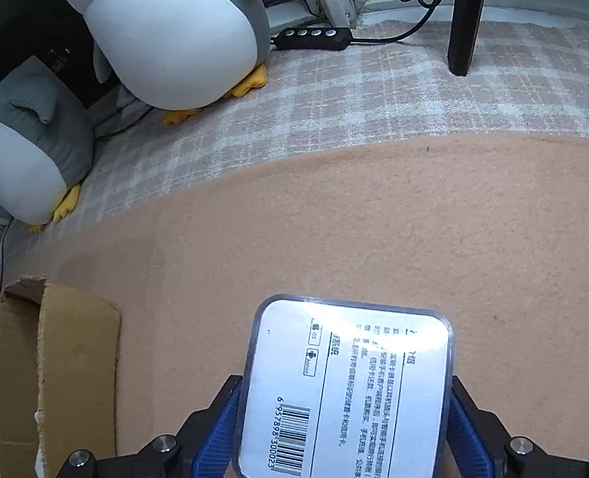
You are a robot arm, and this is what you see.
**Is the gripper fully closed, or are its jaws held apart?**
Held apart, around a case

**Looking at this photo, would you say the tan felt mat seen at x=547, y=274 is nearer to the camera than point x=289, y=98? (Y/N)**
Y

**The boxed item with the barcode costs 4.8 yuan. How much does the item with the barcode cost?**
It costs 4.8 yuan.

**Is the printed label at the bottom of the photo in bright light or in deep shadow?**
In bright light

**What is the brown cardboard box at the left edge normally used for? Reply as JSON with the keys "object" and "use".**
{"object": "cardboard box", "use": "packing, storing or shipping things"}

